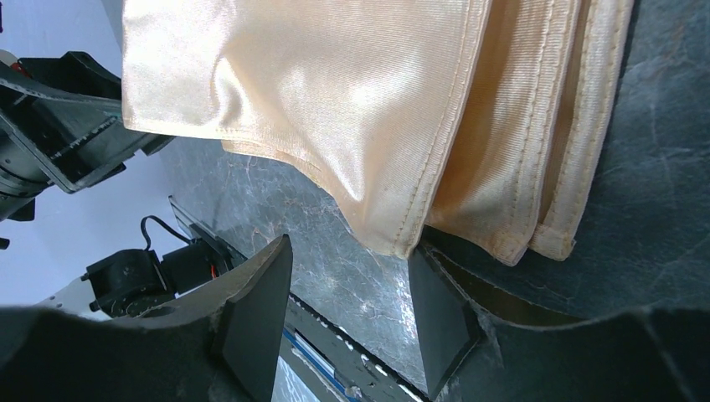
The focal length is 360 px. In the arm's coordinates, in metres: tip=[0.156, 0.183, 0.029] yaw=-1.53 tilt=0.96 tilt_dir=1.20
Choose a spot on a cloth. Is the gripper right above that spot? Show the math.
Cloth: at (429, 102)
Where the gripper would land: (361, 237)
Offset right in the image ≈ 0.021 m
Offset up in the image ≈ 0.060 m
Image right, in the arm's axes = (cos(yaw), sin(yaw)) = (cos(-1.53), sin(-1.53)) = (0.041, -0.999)
Image up, in the arm's axes = (-sin(yaw), cos(yaw)) = (0.999, 0.041)
Move = offset right × image right + offset up × image up = 0.021 × (0.041, -0.999) + 0.060 × (0.999, 0.041) = (0.061, -0.019) m
New position = tip + move = (0.156, 0.183) + (0.061, -0.019) = (0.217, 0.164) m
Length of the move = √(0.061² + (-0.019)²) = 0.064 m
Lined up (within 0.02 m)? 0.064 ≥ 0.02, so no
